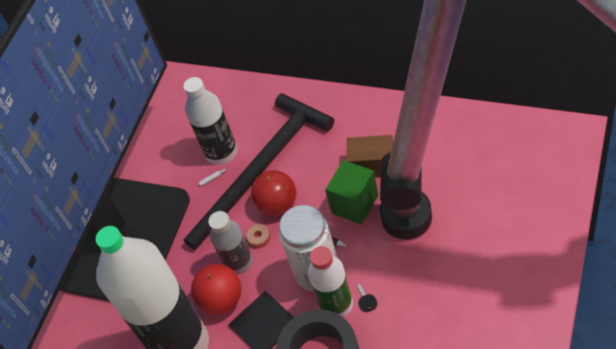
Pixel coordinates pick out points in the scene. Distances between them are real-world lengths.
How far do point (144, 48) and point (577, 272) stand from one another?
29.47 inches

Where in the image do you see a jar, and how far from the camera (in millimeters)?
[304,239], 1245 millimeters

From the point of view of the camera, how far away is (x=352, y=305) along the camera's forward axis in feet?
4.373

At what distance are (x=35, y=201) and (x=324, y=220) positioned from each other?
0.394 m

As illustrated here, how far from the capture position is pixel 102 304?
141.0 cm

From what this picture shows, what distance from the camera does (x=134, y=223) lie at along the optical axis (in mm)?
1477

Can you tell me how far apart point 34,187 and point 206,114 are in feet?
1.054

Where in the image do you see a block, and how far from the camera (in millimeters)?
(368,151), 1430 millimeters

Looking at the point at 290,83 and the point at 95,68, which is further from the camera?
the point at 290,83

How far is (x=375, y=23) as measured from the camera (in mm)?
1697

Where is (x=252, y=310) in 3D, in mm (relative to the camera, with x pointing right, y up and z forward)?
(-83, -203, 1351)

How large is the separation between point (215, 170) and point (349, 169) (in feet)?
0.848

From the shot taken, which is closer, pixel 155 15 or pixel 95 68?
pixel 95 68

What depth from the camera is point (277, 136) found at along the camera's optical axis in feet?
4.955

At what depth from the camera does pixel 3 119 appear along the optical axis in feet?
3.694

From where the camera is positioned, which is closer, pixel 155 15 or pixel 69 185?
pixel 69 185

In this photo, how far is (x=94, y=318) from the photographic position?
1399mm

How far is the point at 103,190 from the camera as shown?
4.530 feet

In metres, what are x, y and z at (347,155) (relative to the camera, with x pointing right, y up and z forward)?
(0.063, 0.029, 1.432)
